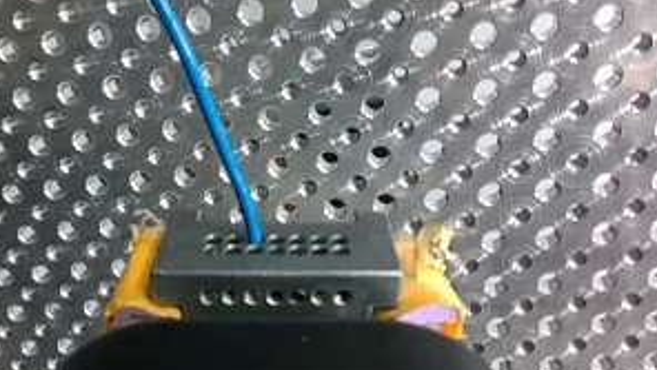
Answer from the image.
The point at (x=100, y=317) — depth? Use millimetres.
304 millimetres

Give me the depth of the point at (x=191, y=122). Use millimetres.
262 millimetres

camera to the point at (x=396, y=29) distance pls
Use millimetres.
242 millimetres

For this image, determine the depth of the point at (x=63, y=142). Use millimetres.
271 millimetres

Find the distance between the point at (x=593, y=198) and the camera. Use millimetres.
258 millimetres

